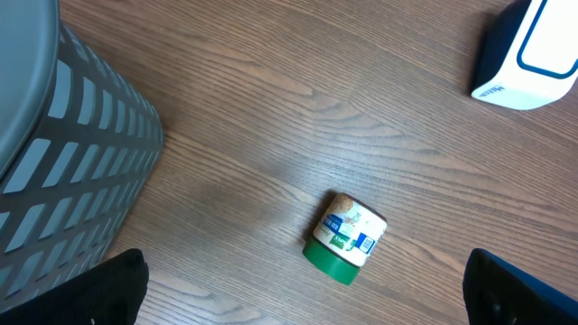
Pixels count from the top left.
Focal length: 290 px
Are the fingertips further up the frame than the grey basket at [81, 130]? No.
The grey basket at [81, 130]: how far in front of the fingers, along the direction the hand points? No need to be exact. That'd be 3 inches.
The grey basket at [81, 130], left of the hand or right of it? Pretty sure it's left.
